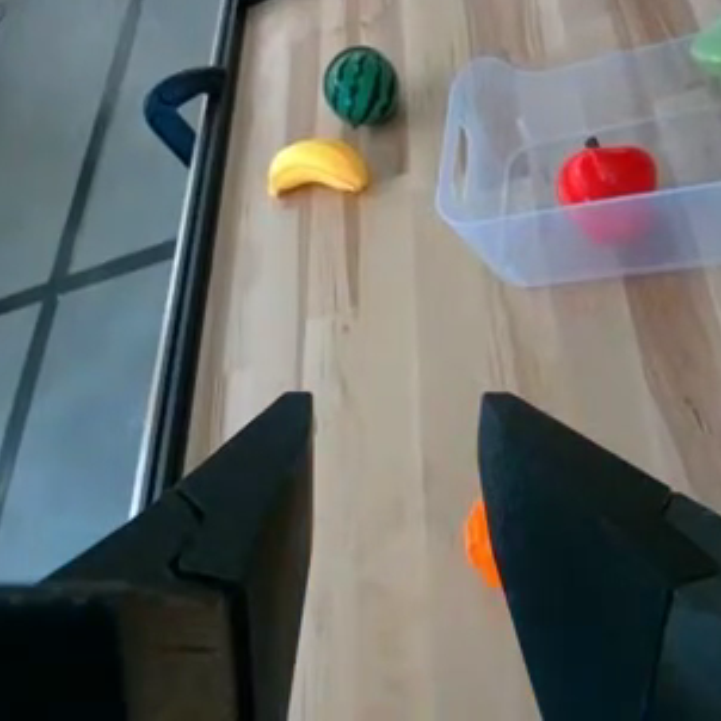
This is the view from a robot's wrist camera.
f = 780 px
- camera-relative depth of the orange toy at (469, 531) versus the dark green toy at (364, 75): closer or farther?
- Closer.
- Which way in the image, up or down, should the robot move the orange toy at (469, 531) to put it at the dark green toy at (364, 75)?
- Up.
- hey, quick one: which side does the orange toy at (469, 531) need to scoot toward to be centred horizontally in the picture?
- Left.
- Is the dark green toy at (364, 75) narrower than a width of 1 inch?
- No.
